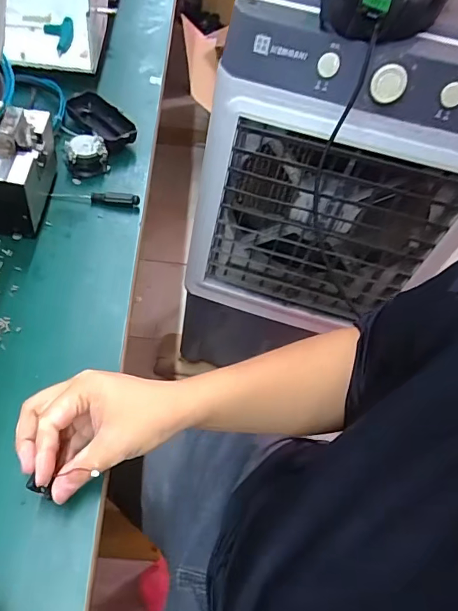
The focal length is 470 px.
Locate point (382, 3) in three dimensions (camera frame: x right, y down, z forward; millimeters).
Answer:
(167, -336, 607)

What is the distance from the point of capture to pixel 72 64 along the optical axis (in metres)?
0.70

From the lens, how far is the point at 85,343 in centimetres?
47.7

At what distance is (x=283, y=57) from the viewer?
0.63 m

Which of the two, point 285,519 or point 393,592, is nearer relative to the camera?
point 393,592

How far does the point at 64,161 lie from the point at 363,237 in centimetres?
47.9

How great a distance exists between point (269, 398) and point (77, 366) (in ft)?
0.64

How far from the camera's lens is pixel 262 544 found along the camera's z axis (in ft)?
1.29

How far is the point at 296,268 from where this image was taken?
89.8cm

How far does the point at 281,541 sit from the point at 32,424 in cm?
22.7

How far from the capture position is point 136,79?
0.75 meters

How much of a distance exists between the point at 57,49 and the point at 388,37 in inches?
17.70

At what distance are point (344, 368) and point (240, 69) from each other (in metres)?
0.42

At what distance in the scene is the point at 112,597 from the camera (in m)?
0.90

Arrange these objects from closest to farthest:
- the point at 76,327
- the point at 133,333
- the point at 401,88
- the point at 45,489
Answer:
1. the point at 45,489
2. the point at 76,327
3. the point at 401,88
4. the point at 133,333

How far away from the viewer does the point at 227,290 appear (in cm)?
95.2

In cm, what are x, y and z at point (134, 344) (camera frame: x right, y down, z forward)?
(-26.8, 11.5, 128.6)

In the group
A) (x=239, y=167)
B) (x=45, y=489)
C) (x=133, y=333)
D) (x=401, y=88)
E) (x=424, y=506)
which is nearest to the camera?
(x=424, y=506)

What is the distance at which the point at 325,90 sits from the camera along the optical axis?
0.64 meters

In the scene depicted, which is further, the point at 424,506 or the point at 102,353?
the point at 102,353

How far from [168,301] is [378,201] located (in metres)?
0.83

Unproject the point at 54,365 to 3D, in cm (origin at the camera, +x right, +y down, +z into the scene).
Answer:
(-17.8, 6.2, 45.2)

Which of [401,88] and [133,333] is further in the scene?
[133,333]
